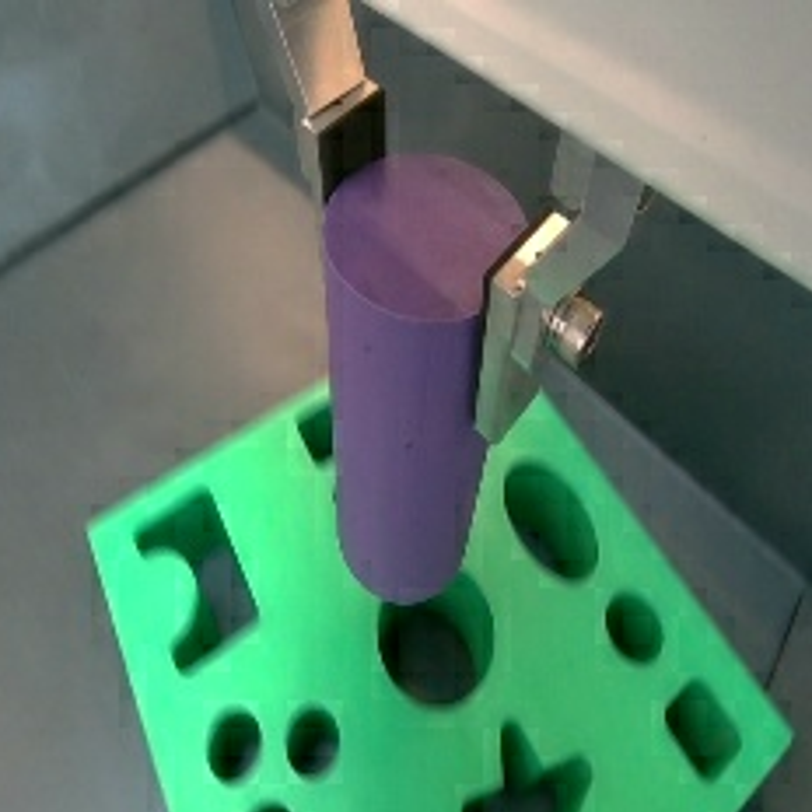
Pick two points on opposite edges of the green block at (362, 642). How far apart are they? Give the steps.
Physical size ~ 26.7 cm
Edges: (120, 642), (722, 642)
Apparent size = 722 - 120 = 602 px
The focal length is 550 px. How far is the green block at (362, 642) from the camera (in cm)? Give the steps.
Distance from the camera = focal length * physical size / apparent size = 550 * 26.7 / 602 = 24.4 cm
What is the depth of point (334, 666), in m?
0.234
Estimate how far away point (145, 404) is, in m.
0.349
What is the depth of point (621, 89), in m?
0.071
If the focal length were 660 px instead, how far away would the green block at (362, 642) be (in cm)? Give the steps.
Distance from the camera = focal length * physical size / apparent size = 660 * 26.7 / 602 = 29.3 cm
